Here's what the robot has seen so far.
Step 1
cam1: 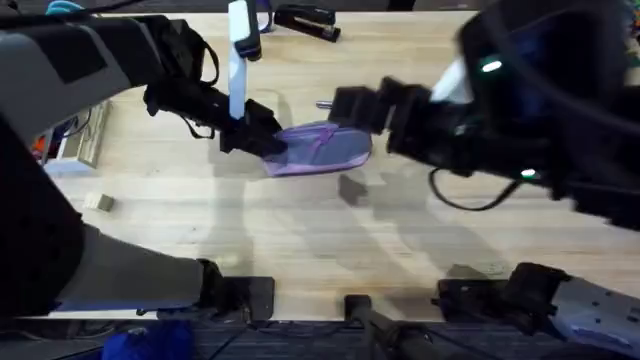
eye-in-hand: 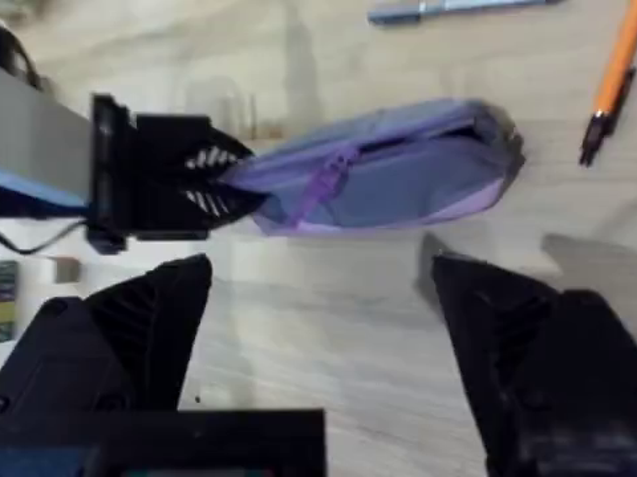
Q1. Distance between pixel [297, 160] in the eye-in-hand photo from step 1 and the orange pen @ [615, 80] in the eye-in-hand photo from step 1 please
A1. About 8 inches

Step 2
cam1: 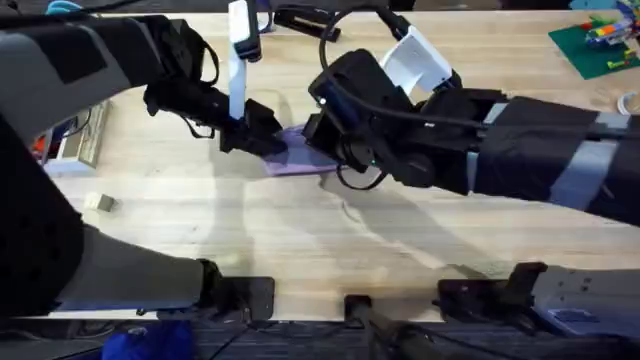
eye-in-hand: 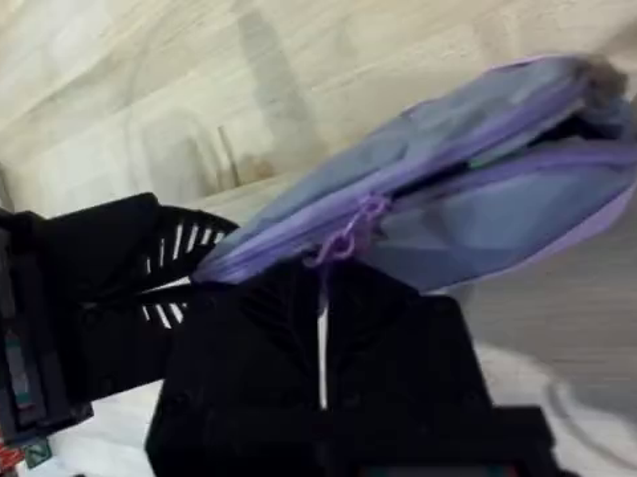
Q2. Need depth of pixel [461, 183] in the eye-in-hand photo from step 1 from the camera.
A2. About 12 inches

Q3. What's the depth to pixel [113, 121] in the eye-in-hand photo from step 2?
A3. About 17 inches

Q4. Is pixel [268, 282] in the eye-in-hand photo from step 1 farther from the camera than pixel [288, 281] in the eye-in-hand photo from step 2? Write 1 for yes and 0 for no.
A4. 1

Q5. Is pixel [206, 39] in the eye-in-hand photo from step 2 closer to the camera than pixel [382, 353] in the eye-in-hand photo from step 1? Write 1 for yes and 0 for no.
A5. 1

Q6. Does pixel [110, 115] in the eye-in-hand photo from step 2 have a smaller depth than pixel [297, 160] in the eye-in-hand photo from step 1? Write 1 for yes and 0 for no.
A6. 0

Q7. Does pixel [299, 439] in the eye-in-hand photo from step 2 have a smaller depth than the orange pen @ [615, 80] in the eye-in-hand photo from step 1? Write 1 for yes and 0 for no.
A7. 1

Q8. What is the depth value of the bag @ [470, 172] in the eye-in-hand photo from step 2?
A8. About 7 inches

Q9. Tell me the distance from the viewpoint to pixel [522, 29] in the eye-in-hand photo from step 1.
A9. About 13 inches

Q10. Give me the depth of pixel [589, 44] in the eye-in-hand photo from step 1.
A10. About 12 inches

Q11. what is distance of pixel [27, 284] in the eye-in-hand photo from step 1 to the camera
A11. About 28 inches

